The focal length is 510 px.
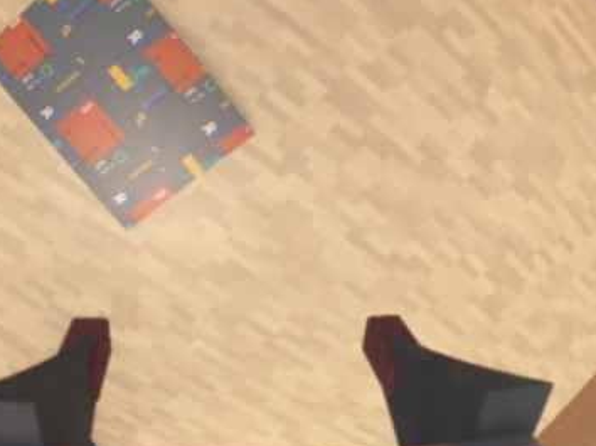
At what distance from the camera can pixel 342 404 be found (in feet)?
1.51

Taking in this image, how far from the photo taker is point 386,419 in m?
0.48

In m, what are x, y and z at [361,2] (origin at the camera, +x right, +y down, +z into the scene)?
(0.050, -0.158, 0.347)

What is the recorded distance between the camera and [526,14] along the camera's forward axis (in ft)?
1.22

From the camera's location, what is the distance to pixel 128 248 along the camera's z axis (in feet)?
1.23

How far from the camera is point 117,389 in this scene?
413 millimetres

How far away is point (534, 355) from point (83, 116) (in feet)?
1.55

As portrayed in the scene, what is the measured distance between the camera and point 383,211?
1.318 feet

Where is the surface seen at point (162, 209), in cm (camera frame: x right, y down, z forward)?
(-10.0, -1.0, 37.0)

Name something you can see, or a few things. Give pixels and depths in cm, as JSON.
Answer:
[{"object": "book", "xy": [115, 90], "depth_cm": 32.6}]

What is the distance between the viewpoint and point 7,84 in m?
0.31

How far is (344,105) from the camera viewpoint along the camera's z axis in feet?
1.21
